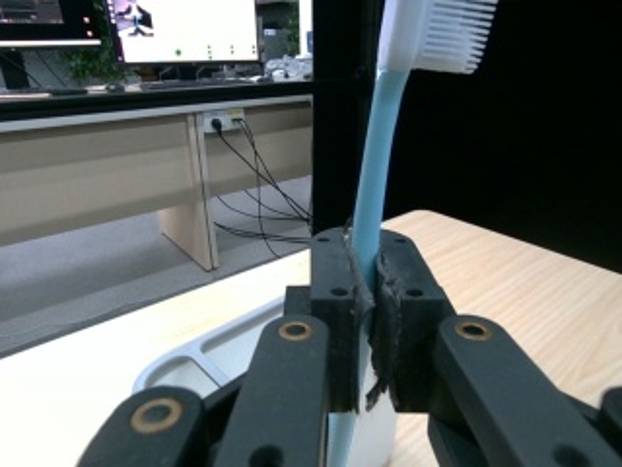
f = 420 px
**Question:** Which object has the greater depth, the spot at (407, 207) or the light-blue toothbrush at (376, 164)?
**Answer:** the spot at (407, 207)

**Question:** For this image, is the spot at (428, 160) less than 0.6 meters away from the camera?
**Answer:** no

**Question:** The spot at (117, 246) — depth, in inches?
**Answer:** approx. 81.6 inches

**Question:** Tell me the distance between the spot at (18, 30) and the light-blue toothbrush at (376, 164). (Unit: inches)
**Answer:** approx. 77.2 inches

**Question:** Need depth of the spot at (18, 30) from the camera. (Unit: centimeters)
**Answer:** approx. 155.4 centimeters

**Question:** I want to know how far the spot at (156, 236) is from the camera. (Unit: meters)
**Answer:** approx. 2.172 meters

